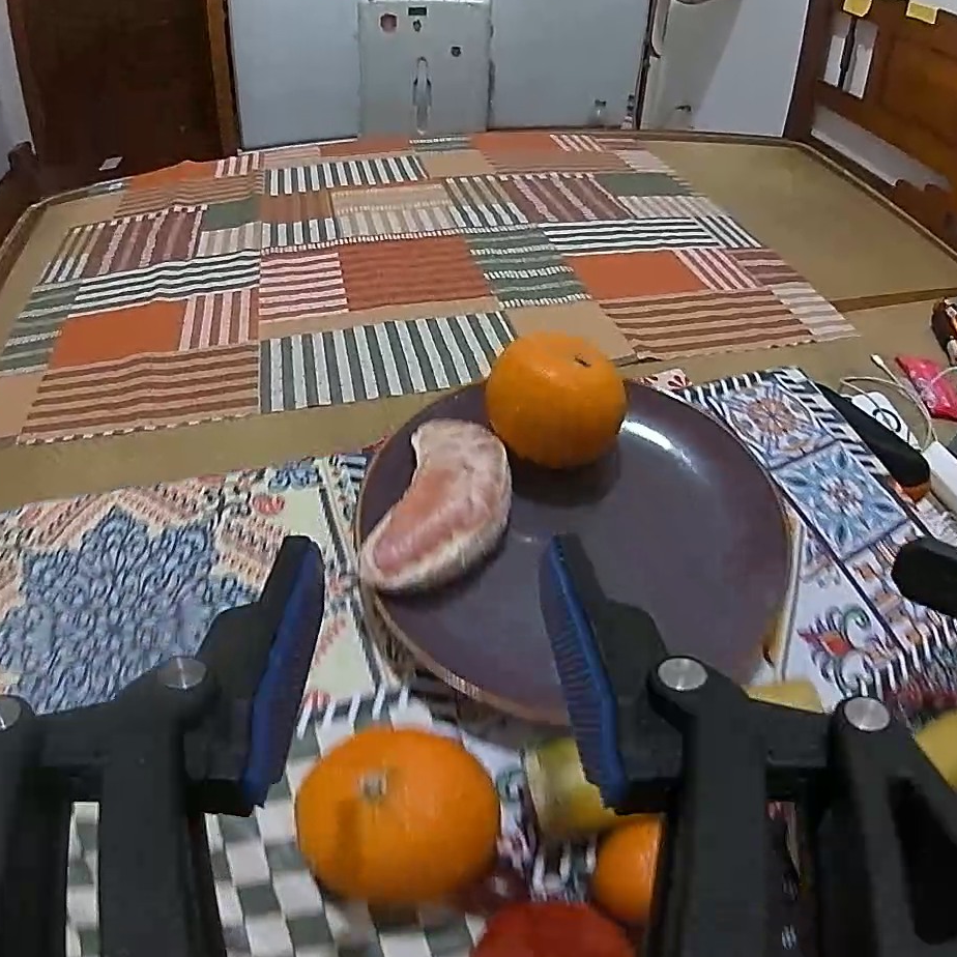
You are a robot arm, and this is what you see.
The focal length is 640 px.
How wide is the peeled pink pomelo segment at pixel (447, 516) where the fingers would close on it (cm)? 4.4 centimetres
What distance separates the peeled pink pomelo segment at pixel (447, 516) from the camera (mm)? 256 millimetres
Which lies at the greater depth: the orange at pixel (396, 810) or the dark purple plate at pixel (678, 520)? the dark purple plate
